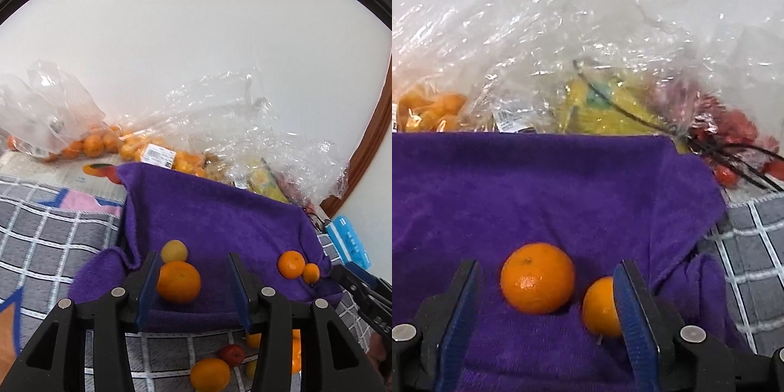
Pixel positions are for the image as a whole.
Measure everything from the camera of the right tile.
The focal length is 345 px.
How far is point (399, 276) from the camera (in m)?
0.214
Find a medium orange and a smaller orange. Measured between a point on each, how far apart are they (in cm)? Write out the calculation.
Medium orange: pixel (537, 278), depth ≈ 18.0 cm
Smaller orange: pixel (601, 307), depth ≈ 16.8 cm
Offset across the image ≈ 3.6 cm
Depth offset = 18.0 - 16.8 = 1.2 cm
Straight-line distance = sqrt(offset across the image^2 + depth offset^2) = sqrt(3.6^2 + 1.2^2) = 3.8 cm
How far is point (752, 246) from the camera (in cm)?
21.8
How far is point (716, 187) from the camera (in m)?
0.237
